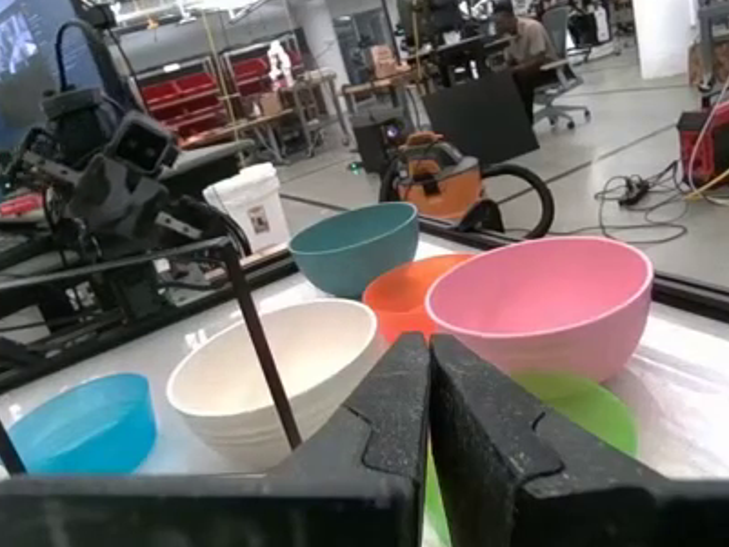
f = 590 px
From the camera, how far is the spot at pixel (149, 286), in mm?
Looks like 772 mm.

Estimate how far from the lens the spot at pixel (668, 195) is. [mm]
Around 3099 mm.

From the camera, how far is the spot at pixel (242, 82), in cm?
Approximately 513.5 cm.

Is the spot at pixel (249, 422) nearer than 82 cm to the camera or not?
yes

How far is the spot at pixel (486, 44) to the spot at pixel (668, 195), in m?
Estimated: 2.257 m.

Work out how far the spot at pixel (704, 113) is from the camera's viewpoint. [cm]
302.5 cm from the camera.

